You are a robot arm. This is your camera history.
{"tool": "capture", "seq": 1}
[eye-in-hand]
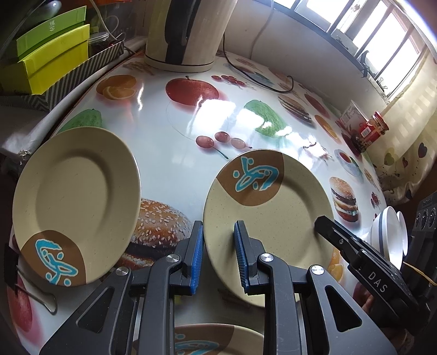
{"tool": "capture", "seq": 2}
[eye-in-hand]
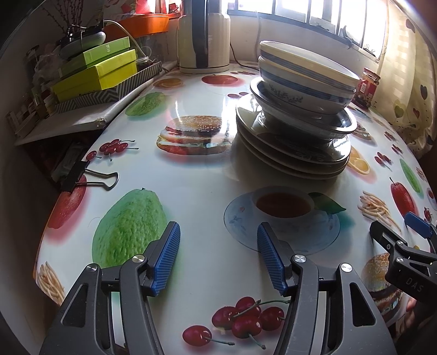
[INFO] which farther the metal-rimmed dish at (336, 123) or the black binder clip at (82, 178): the black binder clip
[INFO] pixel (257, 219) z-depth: 132 millimetres
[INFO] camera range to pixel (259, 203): 141 millimetres
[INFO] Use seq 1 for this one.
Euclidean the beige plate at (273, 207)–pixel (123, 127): 181 millimetres
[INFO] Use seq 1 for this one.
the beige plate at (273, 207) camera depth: 152 millimetres
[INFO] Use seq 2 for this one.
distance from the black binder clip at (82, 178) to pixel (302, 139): 254 millimetres
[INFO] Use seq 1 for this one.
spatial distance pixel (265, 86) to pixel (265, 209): 297 millimetres
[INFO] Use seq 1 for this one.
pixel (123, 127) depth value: 160 millimetres
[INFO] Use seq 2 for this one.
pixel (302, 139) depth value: 143 millimetres
